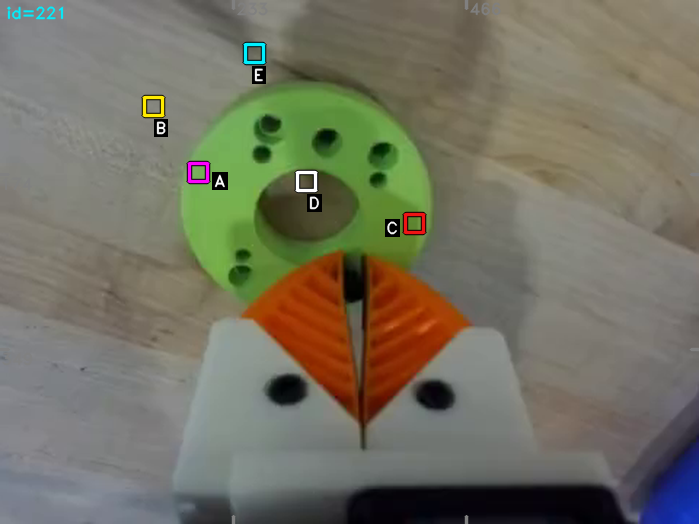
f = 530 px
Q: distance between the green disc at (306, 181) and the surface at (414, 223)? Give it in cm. The actual distance between the green disc at (306, 181) and the surface at (414, 223) is close to 4.4 centimeters.
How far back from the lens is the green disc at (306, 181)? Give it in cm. Relative to the camera, the green disc at (306, 181) sits at a depth of 20.0 centimeters.
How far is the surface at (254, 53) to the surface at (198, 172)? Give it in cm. The Euclidean distance from the surface at (254, 53) to the surface at (198, 172) measures 4.4 centimeters.
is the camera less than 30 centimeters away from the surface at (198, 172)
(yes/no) Yes
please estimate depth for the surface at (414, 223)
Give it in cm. The z-distance from the camera to the surface at (414, 223) is 19.1 centimeters.
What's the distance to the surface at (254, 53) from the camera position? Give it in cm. Measured from the camera, the surface at (254, 53) is 17.7 centimeters away.
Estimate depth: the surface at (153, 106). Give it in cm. The z-distance from the camera to the surface at (153, 106) is 18.4 centimeters.
